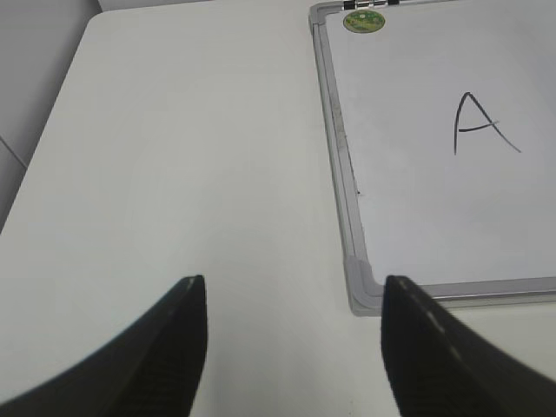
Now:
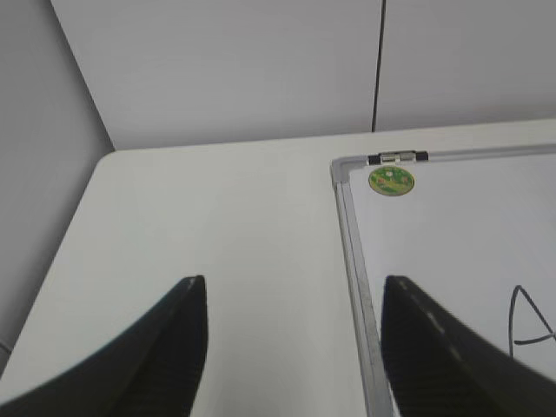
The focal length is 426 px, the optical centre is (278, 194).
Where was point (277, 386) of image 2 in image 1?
[259, 169]
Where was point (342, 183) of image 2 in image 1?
[319, 25]
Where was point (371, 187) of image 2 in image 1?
[345, 27]
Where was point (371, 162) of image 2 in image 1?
[346, 7]
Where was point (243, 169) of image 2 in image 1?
[226, 19]
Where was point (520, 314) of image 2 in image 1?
[466, 112]
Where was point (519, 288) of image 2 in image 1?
[467, 94]
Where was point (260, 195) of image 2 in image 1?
[242, 38]
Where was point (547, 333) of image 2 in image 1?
[487, 123]
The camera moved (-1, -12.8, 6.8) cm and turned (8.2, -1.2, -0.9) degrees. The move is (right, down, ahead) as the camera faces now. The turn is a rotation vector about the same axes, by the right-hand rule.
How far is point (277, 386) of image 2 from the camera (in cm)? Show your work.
Same point in image 1: (259, 169)
Lens distortion: small
Without the rotation = (259, 169) rotated by (-8.2, 1.2, 0.9) degrees = (268, 230)
Parallax in y = 230 - 386 = -156 px
Pixels from centre = 230 - 194 = 36 px
Depth = (focal length · move down - pixels from centre · move ahead) / parallax = (426 · (-12.8) - 36 · 6.8) / (-156) = (-5452.8 - 244.8) / (-156) = -5697.6 / (-156) = 36.5 cm
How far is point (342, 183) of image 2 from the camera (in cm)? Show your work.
Same point in image 1: (319, 25)
Lens distortion: small
Without the rotation = (319, 25) rotated by (-8.2, 1.2, 0.9) degrees = (328, 93)
Parallax in y = 93 - 183 = -90 px
Pixels from centre = 93 - 194 = -101 px
Depth = (focal length · move down - pixels from centre · move ahead) / parallax = (426 · (-12.8) - (-101) · 6.8) / (-90) = (-5452.8 - (-686.8)) / (-90) = -4766 / (-90) = 53.0 cm
